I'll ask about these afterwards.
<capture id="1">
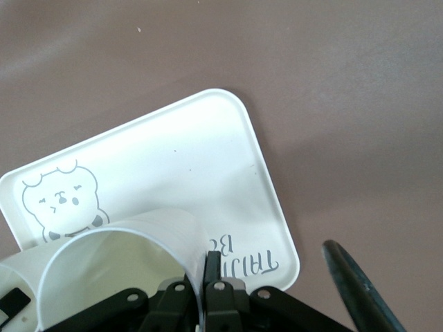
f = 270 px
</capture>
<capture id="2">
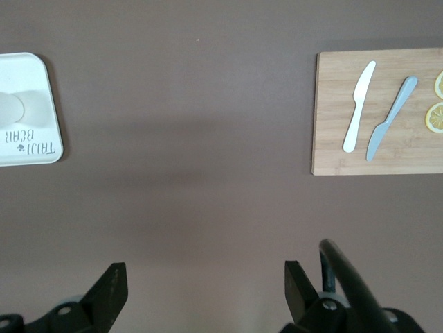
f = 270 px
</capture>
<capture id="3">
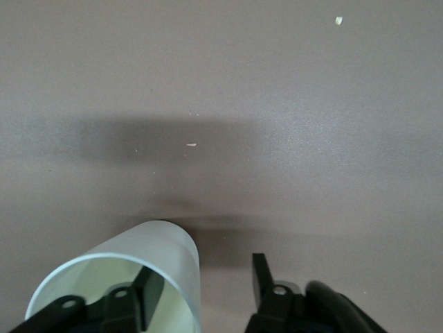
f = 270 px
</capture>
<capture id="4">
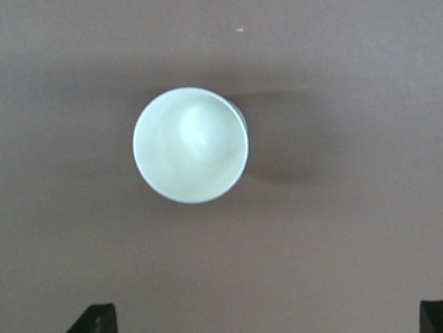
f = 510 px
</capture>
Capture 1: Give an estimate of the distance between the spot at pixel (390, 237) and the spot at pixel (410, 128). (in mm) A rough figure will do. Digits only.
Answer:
109
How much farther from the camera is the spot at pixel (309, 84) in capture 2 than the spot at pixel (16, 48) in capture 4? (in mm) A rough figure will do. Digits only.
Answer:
84
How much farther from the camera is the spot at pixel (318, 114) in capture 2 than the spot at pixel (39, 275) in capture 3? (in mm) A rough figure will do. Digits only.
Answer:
325
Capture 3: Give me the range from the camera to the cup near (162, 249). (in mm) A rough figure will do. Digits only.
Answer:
132
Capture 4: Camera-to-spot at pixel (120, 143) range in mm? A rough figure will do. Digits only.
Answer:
437
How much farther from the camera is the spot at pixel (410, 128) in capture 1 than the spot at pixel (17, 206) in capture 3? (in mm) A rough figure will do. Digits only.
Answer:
55
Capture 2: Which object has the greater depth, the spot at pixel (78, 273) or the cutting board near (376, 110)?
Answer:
spot at pixel (78, 273)
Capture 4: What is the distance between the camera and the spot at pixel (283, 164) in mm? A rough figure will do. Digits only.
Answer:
416
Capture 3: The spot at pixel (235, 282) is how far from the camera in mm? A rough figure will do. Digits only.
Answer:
193
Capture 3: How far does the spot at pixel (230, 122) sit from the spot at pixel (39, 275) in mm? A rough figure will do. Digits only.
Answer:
180
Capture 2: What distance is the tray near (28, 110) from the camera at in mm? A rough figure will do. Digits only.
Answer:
548
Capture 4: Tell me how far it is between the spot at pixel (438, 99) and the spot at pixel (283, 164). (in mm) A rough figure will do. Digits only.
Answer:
135
